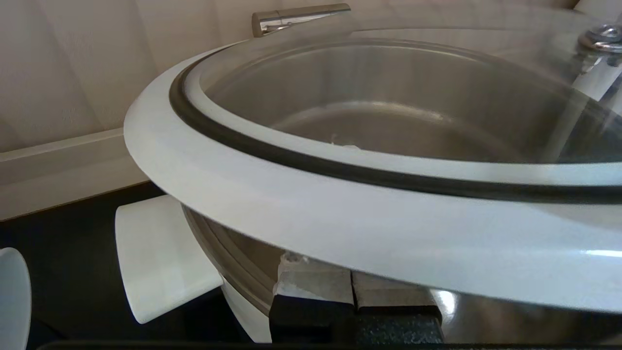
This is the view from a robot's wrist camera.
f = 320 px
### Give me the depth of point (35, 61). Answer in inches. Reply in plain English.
The z-distance from the camera to point (35, 61) is 12.6in.

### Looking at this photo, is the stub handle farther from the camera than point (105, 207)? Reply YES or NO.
NO

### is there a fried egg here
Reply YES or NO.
NO

